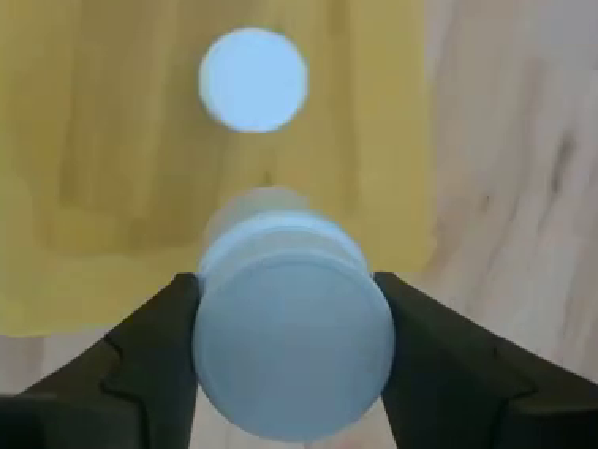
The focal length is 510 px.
Grasp planning: width of the cap near (x=253, y=70) in inches? Answer in JSON.
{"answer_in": 1.5}
